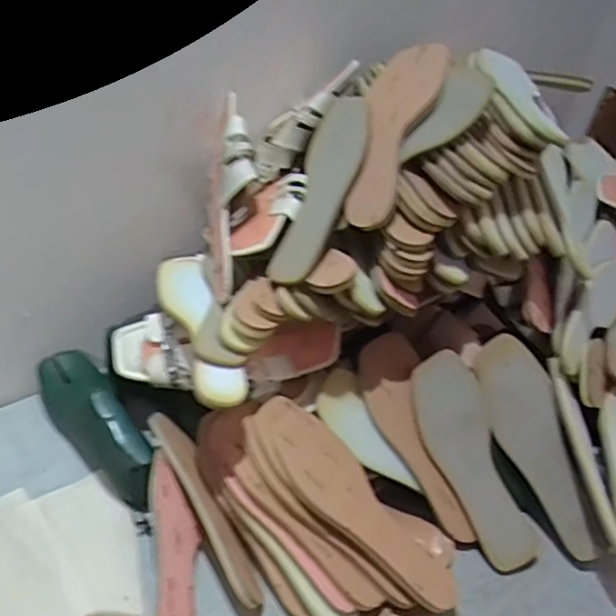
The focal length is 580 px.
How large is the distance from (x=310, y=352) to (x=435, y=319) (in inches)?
7.29

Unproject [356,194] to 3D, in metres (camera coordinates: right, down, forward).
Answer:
(0.052, -0.122, 0.625)

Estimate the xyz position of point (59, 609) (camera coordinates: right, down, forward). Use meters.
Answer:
(-0.238, 0.289, 0.557)

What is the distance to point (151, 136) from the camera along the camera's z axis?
0.679m

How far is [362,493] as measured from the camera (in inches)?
23.50

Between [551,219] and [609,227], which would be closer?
[551,219]

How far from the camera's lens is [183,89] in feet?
2.214

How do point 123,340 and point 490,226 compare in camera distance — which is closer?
point 490,226

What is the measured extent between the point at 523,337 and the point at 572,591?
11.45 inches

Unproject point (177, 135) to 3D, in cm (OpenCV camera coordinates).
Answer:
(-15.6, -20.6, 69.5)

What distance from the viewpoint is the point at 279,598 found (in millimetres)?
576

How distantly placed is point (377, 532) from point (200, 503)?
18.3cm

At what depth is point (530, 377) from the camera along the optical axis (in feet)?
2.161

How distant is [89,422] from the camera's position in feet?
2.152

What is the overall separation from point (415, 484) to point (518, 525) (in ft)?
0.396

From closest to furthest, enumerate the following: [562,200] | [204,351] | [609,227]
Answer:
[204,351] < [562,200] < [609,227]

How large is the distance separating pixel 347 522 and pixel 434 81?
1.550ft

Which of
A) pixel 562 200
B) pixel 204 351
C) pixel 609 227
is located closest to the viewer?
pixel 204 351

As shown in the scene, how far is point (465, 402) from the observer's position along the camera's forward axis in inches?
26.29

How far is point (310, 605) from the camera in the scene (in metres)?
0.565

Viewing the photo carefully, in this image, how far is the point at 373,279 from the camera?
62.1cm

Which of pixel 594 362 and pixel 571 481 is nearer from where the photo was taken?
pixel 571 481

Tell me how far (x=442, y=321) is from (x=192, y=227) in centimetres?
34.1
